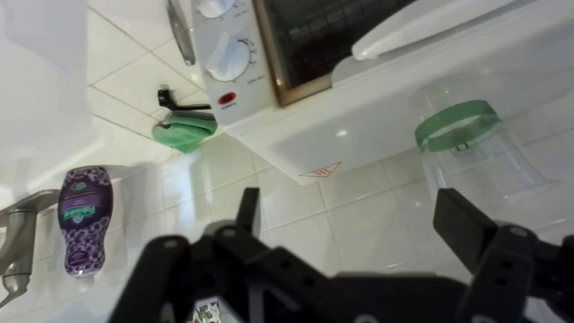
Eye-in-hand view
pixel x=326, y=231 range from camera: 54 centimetres
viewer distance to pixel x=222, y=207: 64 centimetres
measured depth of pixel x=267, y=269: 9 centimetres
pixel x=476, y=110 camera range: 26 centimetres
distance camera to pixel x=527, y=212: 44 centimetres
